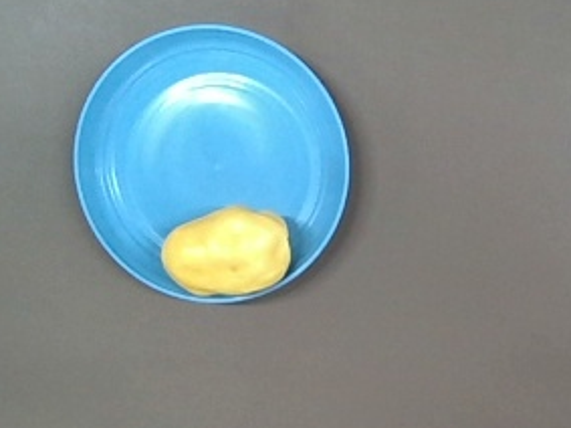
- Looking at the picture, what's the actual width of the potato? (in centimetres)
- 6.0 cm
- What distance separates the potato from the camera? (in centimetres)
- 54.3 cm
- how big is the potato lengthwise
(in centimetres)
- 9.0 cm
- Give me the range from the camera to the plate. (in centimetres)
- 57.7 cm
